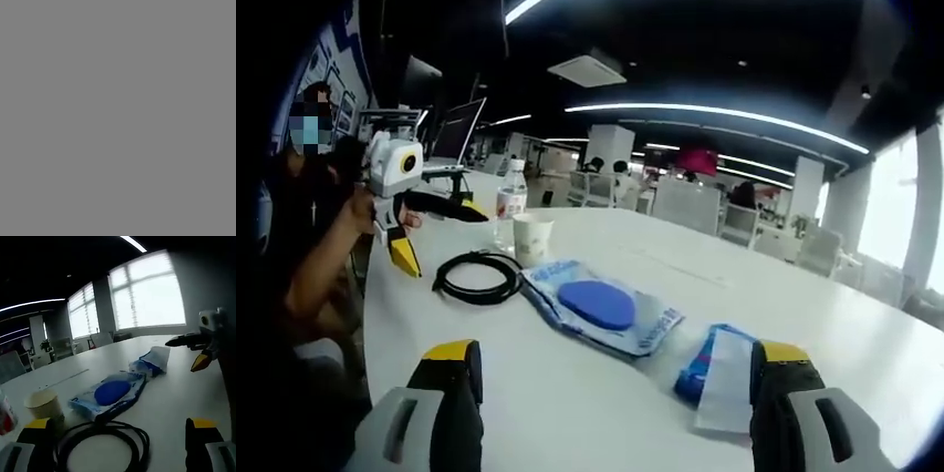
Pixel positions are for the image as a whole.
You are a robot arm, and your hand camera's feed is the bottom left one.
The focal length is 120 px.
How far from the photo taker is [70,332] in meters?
4.902

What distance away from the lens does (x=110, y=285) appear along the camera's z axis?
2.951m

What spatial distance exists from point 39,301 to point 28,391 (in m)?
4.656

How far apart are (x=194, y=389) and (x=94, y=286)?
13.228 ft

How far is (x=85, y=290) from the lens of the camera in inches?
148.73

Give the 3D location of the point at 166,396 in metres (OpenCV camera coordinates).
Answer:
(0.116, 0.100, 0.252)

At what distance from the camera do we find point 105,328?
11.364 ft

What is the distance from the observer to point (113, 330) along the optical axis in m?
3.257

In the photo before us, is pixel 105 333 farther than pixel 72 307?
No

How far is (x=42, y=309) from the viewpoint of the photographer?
15.843ft

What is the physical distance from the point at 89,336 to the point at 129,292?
6.940 feet

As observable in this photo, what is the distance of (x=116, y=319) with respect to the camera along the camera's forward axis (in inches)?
123.48

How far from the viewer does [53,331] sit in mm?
5717

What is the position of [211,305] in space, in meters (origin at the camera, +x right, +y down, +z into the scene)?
(1.654, -0.944, 1.468)

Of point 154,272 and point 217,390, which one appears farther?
point 154,272

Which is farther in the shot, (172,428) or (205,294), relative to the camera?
(205,294)

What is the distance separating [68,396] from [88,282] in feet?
14.038
